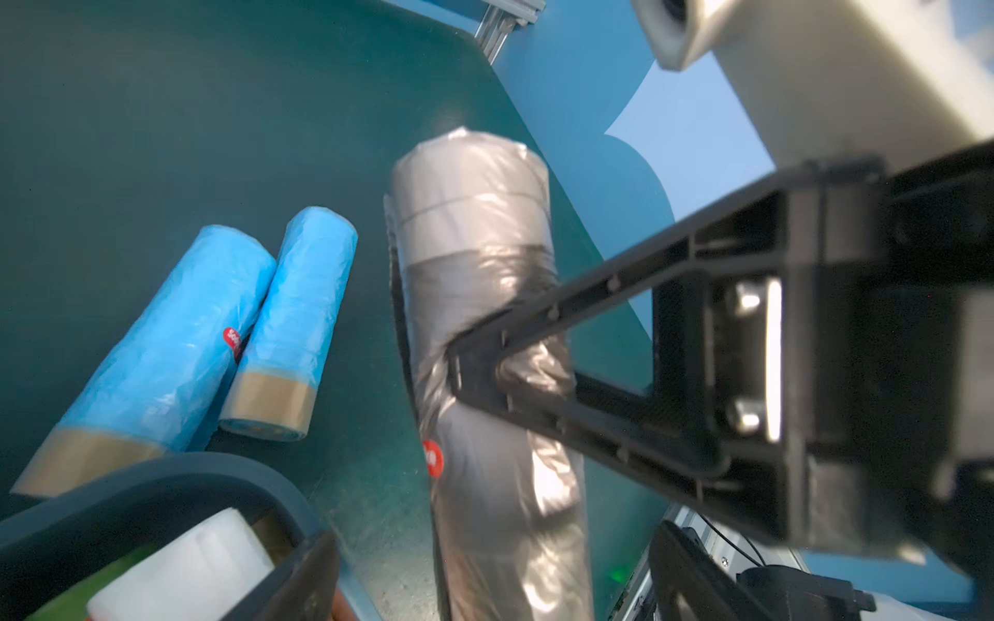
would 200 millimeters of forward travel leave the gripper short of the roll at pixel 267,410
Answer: No.
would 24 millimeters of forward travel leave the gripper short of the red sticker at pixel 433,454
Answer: No.
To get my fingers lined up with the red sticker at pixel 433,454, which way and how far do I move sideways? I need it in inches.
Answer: 0.6 inches to the left.
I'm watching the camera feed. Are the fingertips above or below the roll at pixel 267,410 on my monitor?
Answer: Below.
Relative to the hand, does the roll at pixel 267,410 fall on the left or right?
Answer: Left.
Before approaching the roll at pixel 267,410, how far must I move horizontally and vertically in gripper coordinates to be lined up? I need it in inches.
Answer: 4.7 inches to the left, then 1.3 inches down.
